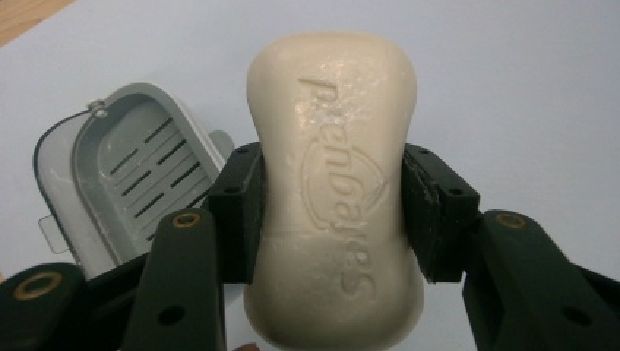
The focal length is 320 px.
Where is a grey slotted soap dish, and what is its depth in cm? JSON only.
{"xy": [145, 160], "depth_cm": 18.8}
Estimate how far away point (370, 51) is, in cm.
9.1
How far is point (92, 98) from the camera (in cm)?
23.0
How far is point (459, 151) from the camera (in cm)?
21.8
